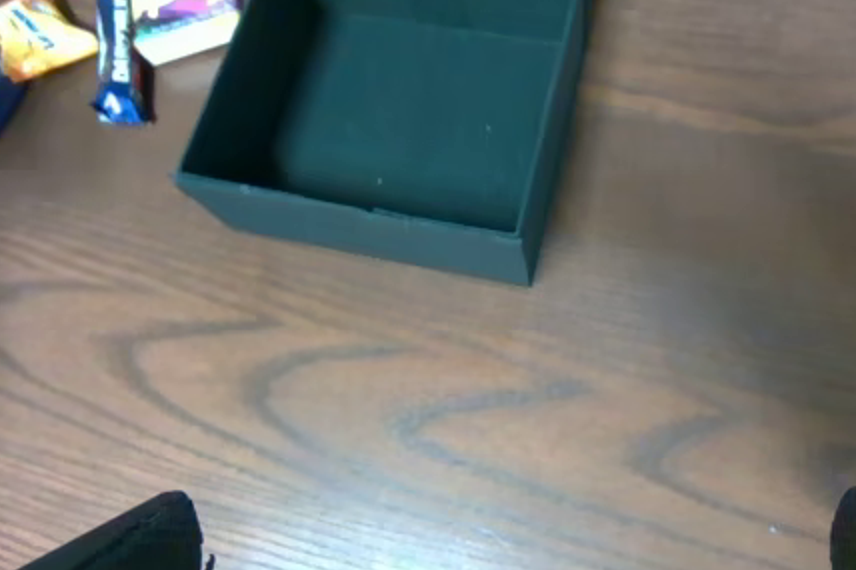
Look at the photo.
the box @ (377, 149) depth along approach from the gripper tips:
14.4 inches
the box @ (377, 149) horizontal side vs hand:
left
